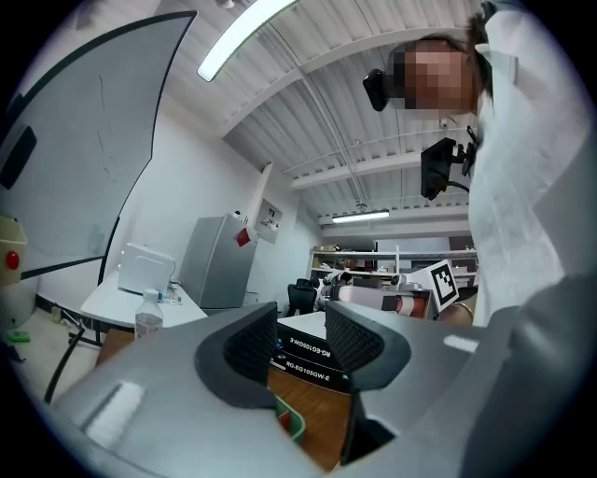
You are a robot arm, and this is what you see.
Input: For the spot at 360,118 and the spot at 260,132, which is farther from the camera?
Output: The spot at 260,132.
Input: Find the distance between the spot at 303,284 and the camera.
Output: ~218 cm.
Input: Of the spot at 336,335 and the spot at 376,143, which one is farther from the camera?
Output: The spot at 376,143.
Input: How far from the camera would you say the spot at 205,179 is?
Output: ~153 cm.
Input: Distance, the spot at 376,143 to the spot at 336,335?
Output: ~232 cm.
